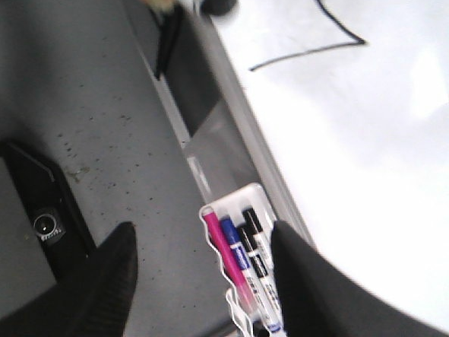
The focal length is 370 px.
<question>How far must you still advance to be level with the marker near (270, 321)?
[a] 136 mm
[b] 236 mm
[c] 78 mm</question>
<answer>b</answer>
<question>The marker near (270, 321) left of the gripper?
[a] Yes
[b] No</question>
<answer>b</answer>
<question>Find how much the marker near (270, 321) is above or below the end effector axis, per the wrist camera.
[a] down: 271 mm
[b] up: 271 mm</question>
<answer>a</answer>
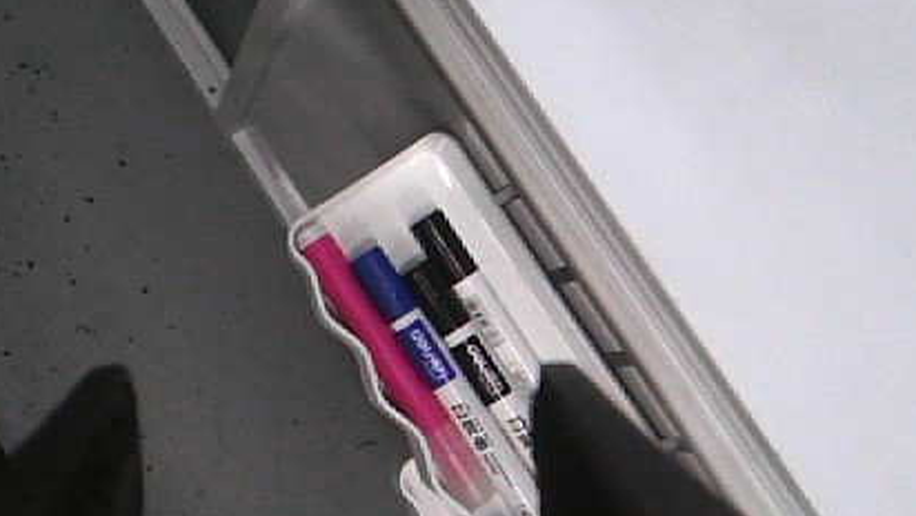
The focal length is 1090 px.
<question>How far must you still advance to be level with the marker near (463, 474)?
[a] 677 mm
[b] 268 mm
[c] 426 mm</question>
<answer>b</answer>
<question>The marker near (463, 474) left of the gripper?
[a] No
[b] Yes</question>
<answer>a</answer>
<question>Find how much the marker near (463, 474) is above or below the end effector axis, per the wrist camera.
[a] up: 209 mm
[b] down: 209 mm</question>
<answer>b</answer>
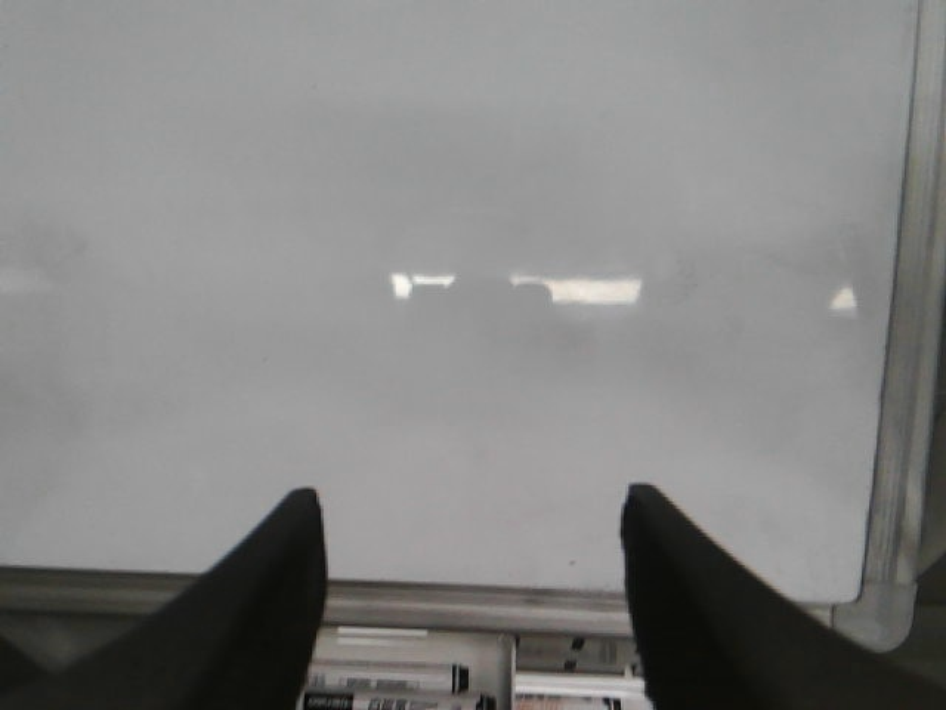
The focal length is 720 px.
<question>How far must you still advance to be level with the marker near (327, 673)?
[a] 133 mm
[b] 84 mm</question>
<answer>a</answer>
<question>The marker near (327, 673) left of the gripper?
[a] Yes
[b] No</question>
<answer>a</answer>
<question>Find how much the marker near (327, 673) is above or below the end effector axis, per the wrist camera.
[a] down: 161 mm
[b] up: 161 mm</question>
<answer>a</answer>
